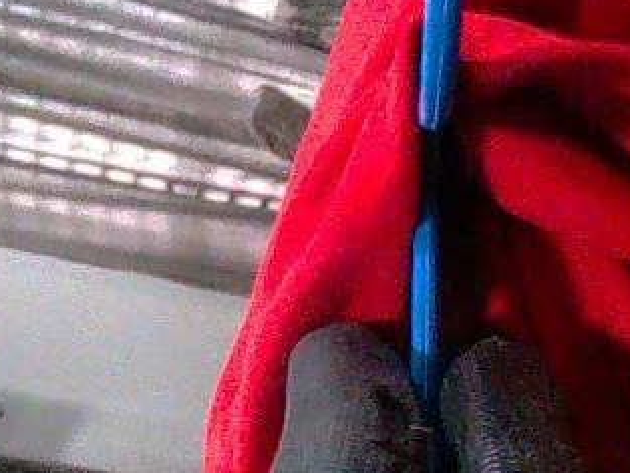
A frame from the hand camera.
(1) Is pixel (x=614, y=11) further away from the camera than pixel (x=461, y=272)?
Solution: Yes
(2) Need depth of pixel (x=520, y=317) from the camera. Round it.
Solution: 10 centimeters
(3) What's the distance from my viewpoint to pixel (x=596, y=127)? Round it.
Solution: 10 centimeters
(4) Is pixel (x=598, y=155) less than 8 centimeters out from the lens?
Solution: No
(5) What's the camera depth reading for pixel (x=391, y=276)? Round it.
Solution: 10 centimeters
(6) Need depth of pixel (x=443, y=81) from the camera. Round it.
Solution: 9 centimeters
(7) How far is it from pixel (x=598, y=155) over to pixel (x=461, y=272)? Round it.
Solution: 2 centimeters
